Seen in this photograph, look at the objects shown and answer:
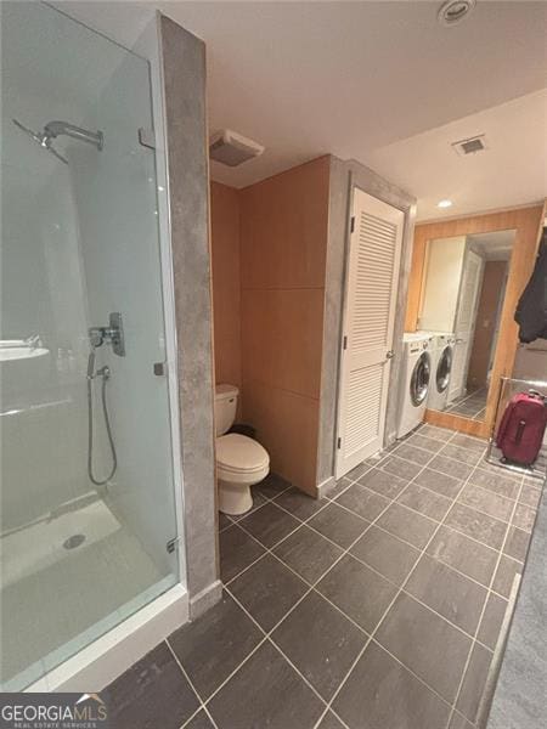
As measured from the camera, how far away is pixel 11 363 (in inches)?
63.1

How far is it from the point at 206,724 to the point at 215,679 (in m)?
0.12

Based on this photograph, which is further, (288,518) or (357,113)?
(288,518)

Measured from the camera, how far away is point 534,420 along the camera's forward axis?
249cm

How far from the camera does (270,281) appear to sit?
7.18 feet

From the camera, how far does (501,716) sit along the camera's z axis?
410 millimetres

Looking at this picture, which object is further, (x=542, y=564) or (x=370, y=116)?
(x=370, y=116)

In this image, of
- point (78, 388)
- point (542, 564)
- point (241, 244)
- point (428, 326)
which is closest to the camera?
point (542, 564)

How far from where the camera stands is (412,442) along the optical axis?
9.73 feet

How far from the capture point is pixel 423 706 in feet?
3.43

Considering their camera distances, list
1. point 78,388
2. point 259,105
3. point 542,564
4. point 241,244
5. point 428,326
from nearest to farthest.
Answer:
point 542,564, point 259,105, point 78,388, point 241,244, point 428,326

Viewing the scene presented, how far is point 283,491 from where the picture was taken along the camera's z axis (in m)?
2.22

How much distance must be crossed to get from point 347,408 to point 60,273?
2.05 m

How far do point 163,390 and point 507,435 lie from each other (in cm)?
289

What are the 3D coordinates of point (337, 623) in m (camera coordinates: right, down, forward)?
(0.28, 1.14, 1.31)

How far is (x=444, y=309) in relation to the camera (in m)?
3.30

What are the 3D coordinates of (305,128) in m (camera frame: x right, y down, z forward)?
(0.16, -1.19, 1.49)

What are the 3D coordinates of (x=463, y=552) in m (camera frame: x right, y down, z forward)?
(1.09, 1.07, 1.70)

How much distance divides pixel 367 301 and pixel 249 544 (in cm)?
179

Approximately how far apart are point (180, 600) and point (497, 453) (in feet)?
9.53

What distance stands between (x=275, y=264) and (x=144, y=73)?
1.24 m

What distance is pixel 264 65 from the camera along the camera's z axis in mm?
1099

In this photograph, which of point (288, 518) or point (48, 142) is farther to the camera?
point (288, 518)
